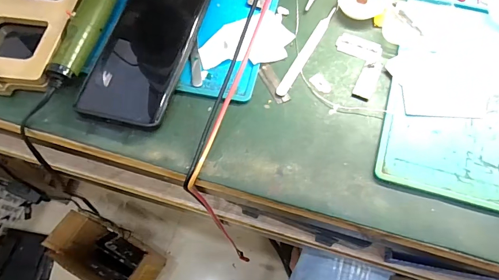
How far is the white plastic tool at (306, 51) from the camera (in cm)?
31.2
